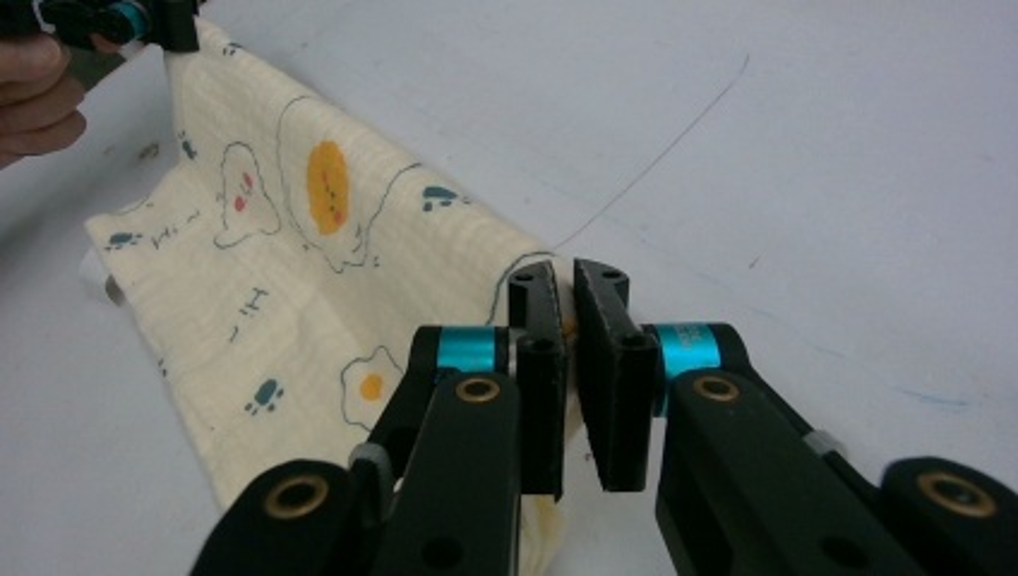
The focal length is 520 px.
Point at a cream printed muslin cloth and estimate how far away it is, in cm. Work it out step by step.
Position in the image: (301, 246)
Edge pixels: (181, 411), (374, 133)
Size in the image = √((374 − 181)² + (411 − 133)²) = 338 px
Physical size ≈ 13.5 cm
Distance from the camera = focal length × physical size ÷ size in the image = 520 × 13.5 ÷ 338 = 20.8 cm
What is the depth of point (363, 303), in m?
0.191
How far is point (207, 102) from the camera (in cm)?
25.9
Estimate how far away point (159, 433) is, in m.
0.208
